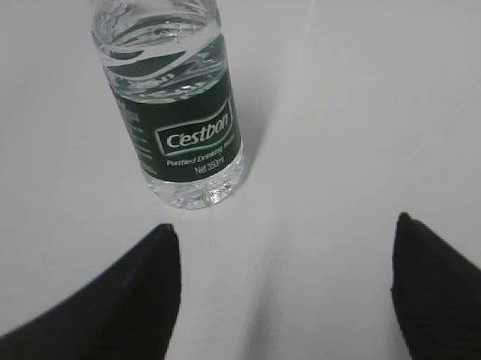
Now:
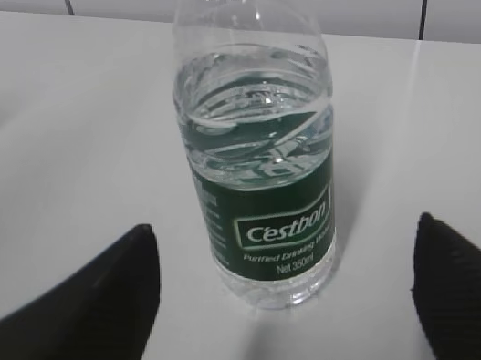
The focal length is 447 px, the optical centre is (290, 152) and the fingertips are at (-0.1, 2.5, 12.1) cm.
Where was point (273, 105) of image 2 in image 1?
[175, 36]
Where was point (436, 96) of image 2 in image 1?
[329, 41]
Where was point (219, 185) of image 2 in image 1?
[138, 102]
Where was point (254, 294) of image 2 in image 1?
[180, 197]
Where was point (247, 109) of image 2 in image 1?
[155, 41]
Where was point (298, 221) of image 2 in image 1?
[206, 127]
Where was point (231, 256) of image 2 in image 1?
[157, 165]
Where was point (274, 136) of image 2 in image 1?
[177, 59]
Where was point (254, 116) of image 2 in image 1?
[159, 43]
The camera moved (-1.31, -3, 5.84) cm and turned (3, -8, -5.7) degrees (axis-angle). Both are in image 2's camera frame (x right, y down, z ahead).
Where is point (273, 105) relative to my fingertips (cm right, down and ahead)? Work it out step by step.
In image 1: (175, 36)
Lens distortion: small
Corrected for the turn = (175, 36) rotated by (-3, 8, 5.7) degrees = (251, 56)
Disparity in y = 56 - 105 = -49 px
Pixels from centre = 56 - 152 = -96 px
Depth = (focal length · move down - pixels from centre · move ahead) / disparity = (447 · (-3) - (-96) · 5.84) / (-49) = (-1341 - (-560.64)) / (-49) = -780.36 / (-49) = 15.9 cm
Right of the camera = (x - centre x) · depth / focal length = (273 - 290) · 15.9 / 447 = -0.6 cm
Down from the camera = (y - centre y) · depth / focal length = (105 - 152) · 15.9 / 447 = -1.7 cm
From the fingertips = (right, down, depth) - fingertips = (-0.6, -1.7, 15.9) - (-0.1, 2.5, 12.1) = (-0.5, -4.2, 3.8) cm
Between the fingers? no
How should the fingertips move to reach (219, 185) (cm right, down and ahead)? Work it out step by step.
In image 1: (138, 102)
Lens distortion: small
Corrected for the turn = (138, 102) rotated by (-3, 8, 5.7) degrees = (210, 116)
Disparity in y = 116 - 185 = -69 px
Pixels from centre = 116 - 152 = -36 px
Depth = (focal length · move down - pixels from centre · move ahead) / disparity = (447 · (-3) - (-36) · 5.84) / (-69) = (-1341 - (-210.24)) / (-69) = -1130.76 / (-69) = 16.4 cm
Right of the camera = (x - centre x) · depth / focal length = (219 - 290) · 16.4 / 447 = -2.6 cm
Down from the camera = (y - centre y) · depth / focal length = (185 - 152) · 16.4 / 447 = 1.2 cm
From the fingertips = (right, down, depth) - fingertips = (-2.6, 1.2, 16.4) - (-0.1, 2.5, 12.1) = (-2.5, -1.3, 4.3) cm
Between the fingers? no
